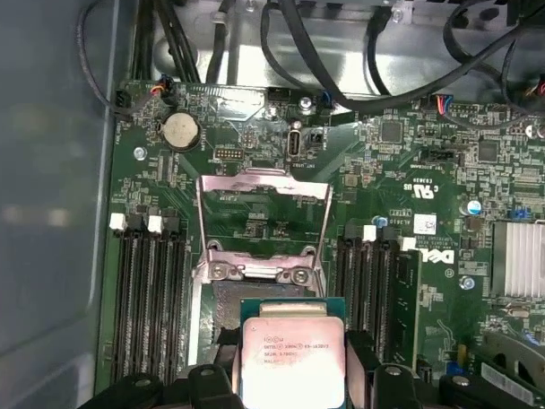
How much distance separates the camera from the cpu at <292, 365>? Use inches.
5.6 in or so.

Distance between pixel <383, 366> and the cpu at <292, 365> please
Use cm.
I get 4.4 cm.

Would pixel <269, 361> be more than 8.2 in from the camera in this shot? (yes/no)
No

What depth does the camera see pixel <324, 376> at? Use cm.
Maybe 14.2 cm.

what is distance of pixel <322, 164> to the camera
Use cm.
Pixel <322, 164> sits about 20.9 cm away.

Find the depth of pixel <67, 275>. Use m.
The camera is 0.174 m from pixel <67, 275>.

